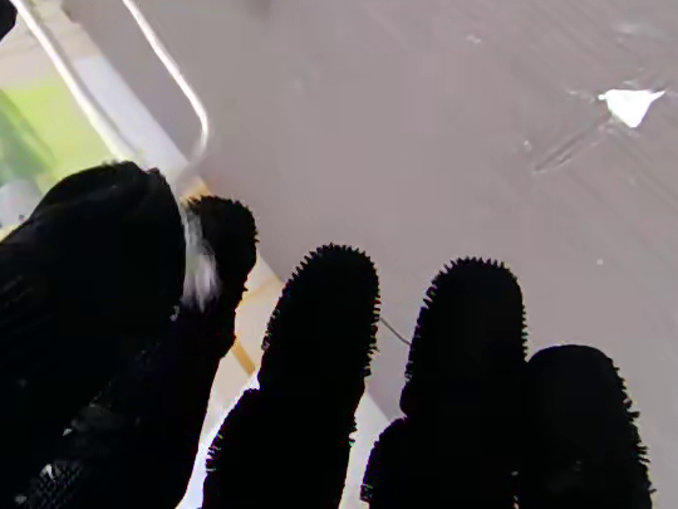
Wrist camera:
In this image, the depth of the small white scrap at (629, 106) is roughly 0.228 meters.
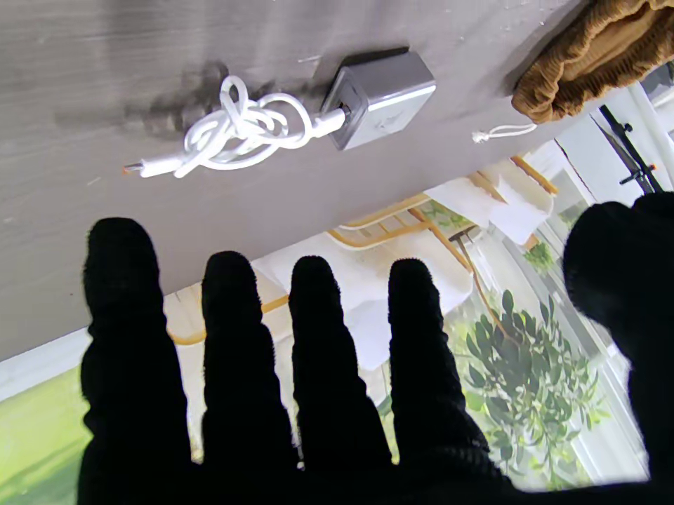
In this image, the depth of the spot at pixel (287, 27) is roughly 0.163 meters.
